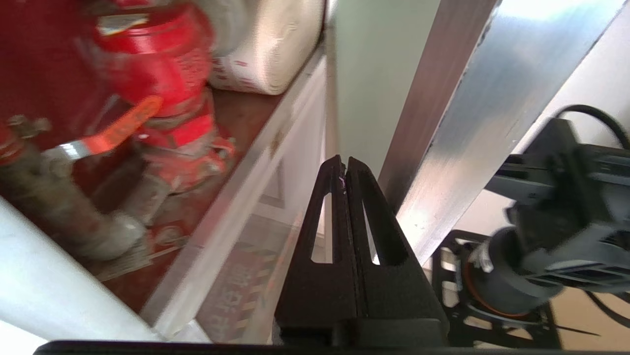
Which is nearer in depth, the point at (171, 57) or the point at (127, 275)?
point at (171, 57)
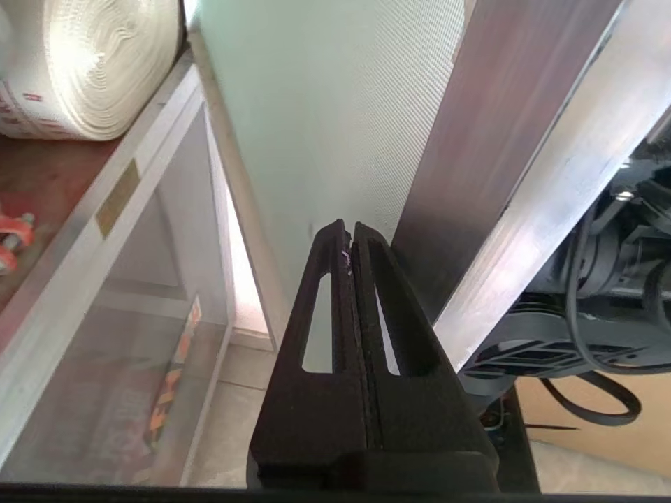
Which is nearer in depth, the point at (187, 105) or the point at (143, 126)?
point at (143, 126)
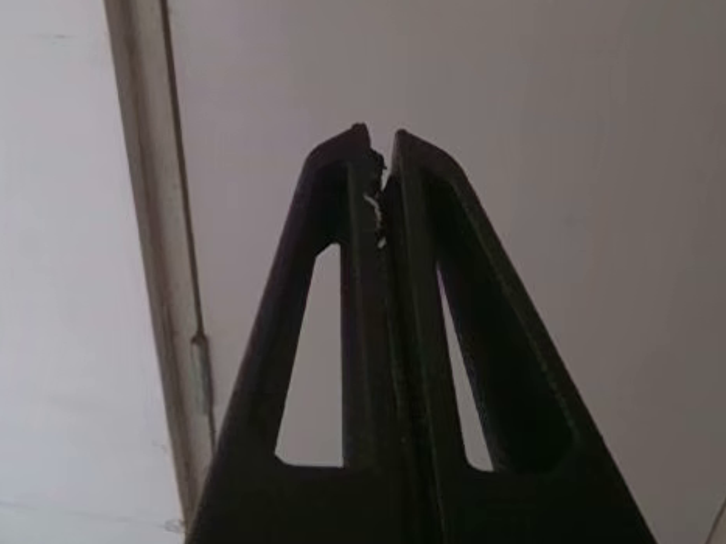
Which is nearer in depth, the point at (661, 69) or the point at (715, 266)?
point at (661, 69)
